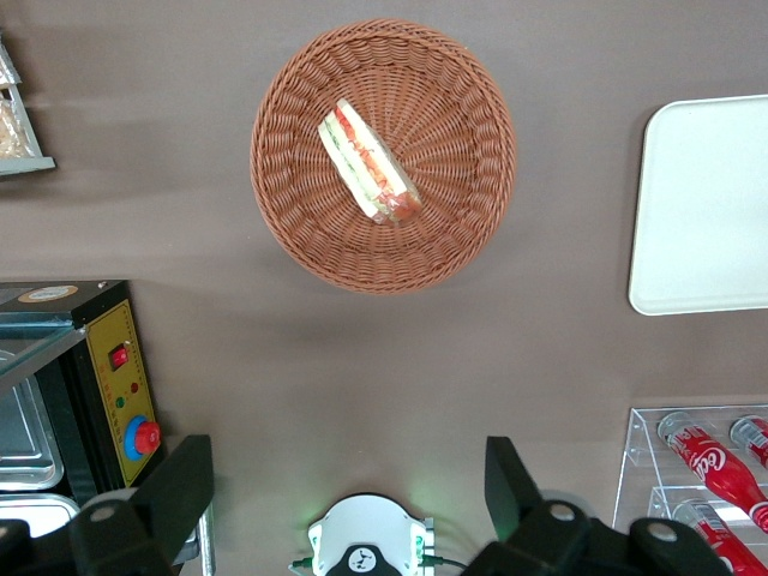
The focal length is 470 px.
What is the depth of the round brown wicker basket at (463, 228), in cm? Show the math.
Physical size ≈ 29.0 cm
Edge pixels: (250, 156), (515, 156)
Apparent size = 515 − 250 = 265 px
Depth = focal length × physical size ÷ apparent size = 470 × 29.0 ÷ 265 = 51.4 cm
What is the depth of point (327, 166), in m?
0.552
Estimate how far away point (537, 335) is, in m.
0.639
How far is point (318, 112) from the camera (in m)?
0.534
